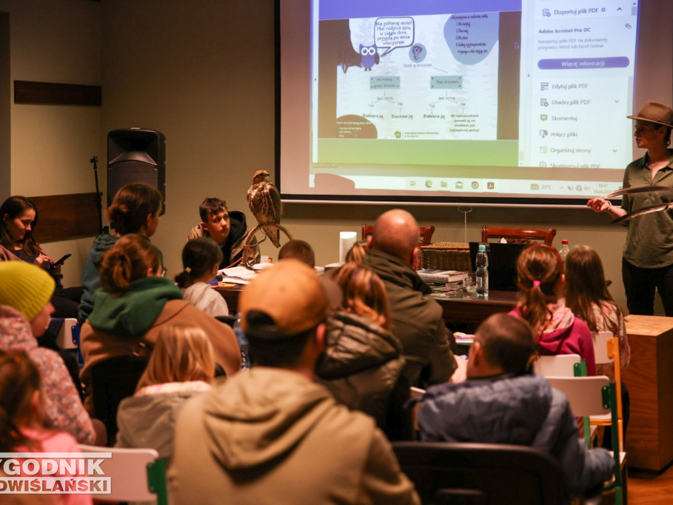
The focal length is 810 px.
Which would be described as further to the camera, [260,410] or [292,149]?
[292,149]

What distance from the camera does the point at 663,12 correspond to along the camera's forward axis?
17.5ft

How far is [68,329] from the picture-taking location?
11.9ft

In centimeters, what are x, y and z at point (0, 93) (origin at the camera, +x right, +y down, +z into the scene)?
(-262, -124, 633)

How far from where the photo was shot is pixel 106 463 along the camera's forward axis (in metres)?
1.89

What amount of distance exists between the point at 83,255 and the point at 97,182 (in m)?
0.66

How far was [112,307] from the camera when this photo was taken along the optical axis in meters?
2.76

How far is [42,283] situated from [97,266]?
104cm

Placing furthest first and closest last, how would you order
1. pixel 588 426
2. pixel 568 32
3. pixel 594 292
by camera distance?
pixel 568 32 → pixel 594 292 → pixel 588 426

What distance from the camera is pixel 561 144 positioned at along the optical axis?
5.74 metres

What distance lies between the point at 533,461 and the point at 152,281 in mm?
1553

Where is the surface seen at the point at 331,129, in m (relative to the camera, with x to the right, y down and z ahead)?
(-0.04, -0.97, 6.43)

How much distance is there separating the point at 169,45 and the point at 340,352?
5.59m

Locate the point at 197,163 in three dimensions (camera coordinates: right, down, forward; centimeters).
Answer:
(-120, -77, 701)

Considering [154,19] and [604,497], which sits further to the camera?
[154,19]

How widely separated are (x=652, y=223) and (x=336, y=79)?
8.81ft

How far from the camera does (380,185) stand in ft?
20.7

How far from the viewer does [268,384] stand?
1.34 m

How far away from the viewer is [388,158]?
627cm

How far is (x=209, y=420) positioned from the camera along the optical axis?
135cm

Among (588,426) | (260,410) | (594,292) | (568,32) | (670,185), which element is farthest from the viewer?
(568,32)

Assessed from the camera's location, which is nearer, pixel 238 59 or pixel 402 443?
pixel 402 443

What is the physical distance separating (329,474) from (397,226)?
1712 mm
